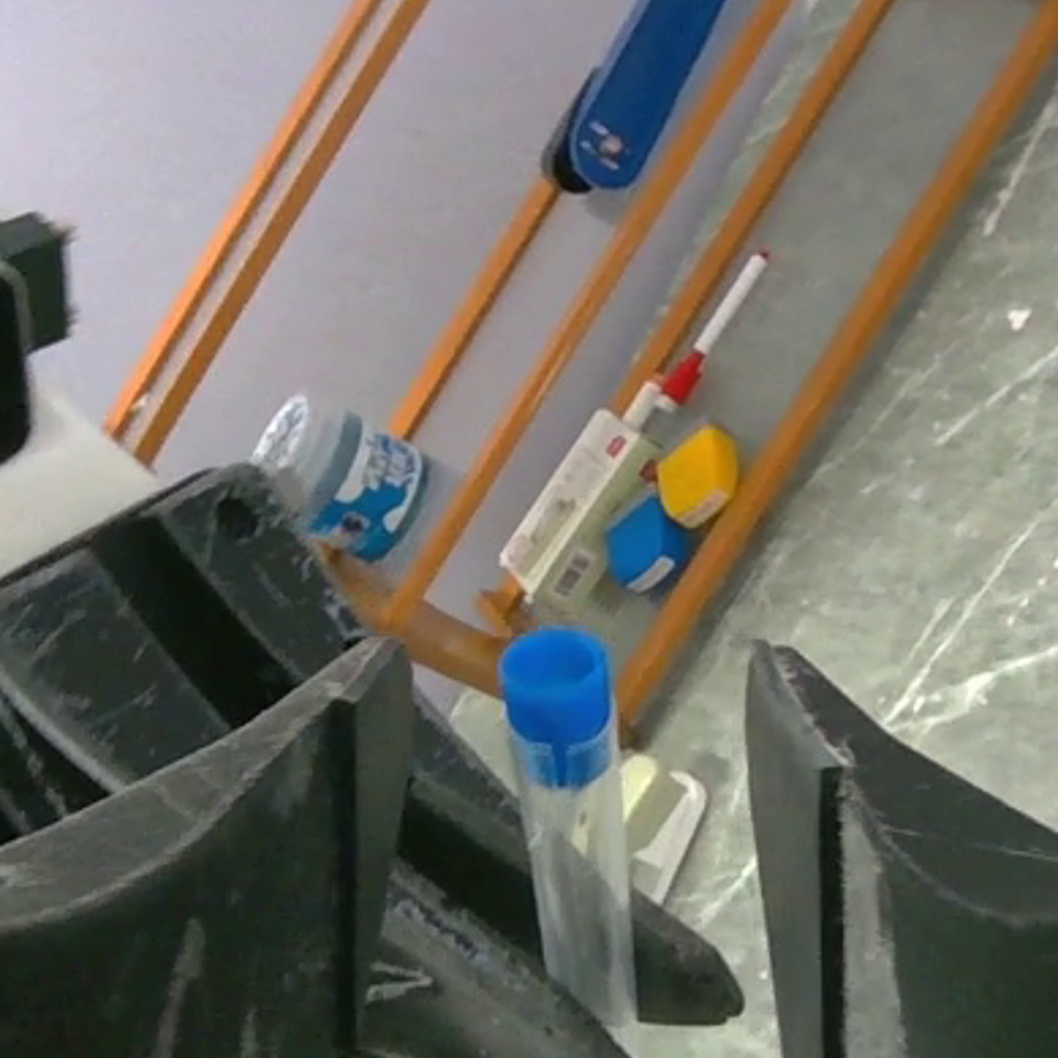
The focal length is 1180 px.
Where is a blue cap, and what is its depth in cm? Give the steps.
Location: (558, 662)
Edges: (551, 628), (565, 788)
Span in the image = sqrt((565 - 551)^2 + (788 - 628)^2) = 161 px
Real span: about 1.9 cm
Distance = focal length * real span / span in the image = 1180 * 1.9 / 161 = 13.9 cm
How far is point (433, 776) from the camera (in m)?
0.185
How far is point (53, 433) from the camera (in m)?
0.206
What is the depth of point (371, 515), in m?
0.578
